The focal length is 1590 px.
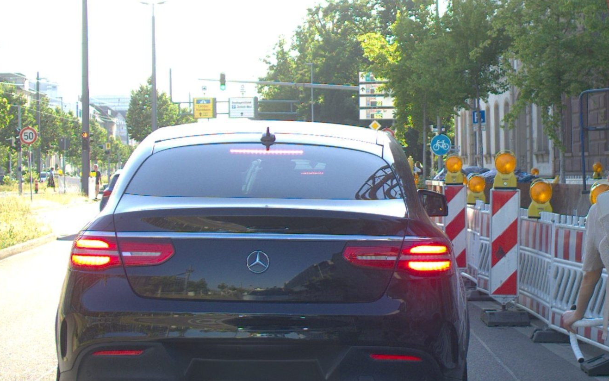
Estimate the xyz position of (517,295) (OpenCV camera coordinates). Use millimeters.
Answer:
(2067, 1007, 15343)

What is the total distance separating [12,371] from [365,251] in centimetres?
510

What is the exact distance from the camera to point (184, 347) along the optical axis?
6.92 meters

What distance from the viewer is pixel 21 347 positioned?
13.0m

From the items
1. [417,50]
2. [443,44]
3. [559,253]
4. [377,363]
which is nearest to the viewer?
[377,363]

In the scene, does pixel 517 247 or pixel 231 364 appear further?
pixel 517 247

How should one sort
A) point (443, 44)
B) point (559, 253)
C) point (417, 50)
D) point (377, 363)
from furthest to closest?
point (417, 50)
point (443, 44)
point (559, 253)
point (377, 363)

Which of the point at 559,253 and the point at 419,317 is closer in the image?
the point at 419,317

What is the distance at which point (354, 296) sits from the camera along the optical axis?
701 centimetres

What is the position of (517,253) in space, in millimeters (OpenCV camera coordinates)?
(2067, 606, 15343)

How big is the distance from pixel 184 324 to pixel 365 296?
81cm

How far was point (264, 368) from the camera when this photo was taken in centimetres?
695

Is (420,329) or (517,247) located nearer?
(420,329)

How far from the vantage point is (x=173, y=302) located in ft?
22.9

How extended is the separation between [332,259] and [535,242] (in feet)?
29.1

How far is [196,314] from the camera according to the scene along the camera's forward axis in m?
7.04

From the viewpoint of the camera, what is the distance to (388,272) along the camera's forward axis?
708 centimetres

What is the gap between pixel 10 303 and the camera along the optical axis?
55.4ft

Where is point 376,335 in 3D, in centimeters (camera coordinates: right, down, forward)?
(32, 64, 699)

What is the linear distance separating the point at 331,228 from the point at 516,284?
853 cm

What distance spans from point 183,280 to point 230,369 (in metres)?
0.45

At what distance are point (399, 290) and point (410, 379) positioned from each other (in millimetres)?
395

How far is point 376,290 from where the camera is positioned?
7027 mm
